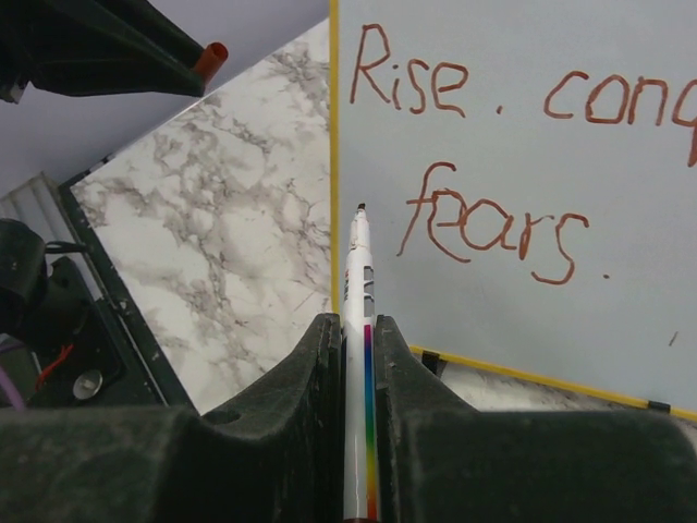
3D distance between point column 618, row 74 and point column 370, row 48 - 151 mm.
3D distance between point column 584, row 355 and point column 259, row 389 - 291 mm.
point column 584, row 355 or point column 618, row 74 in front - Point column 618, row 74.
3D dist point column 339, row 209 to point column 354, row 98 - 81 mm.
point column 354, row 98 vs point column 259, row 389 closest - Point column 259, row 389.
point column 339, row 209 distance from viewpoint - 361 mm.
point column 279, row 221 depth (from camera) - 528 mm.
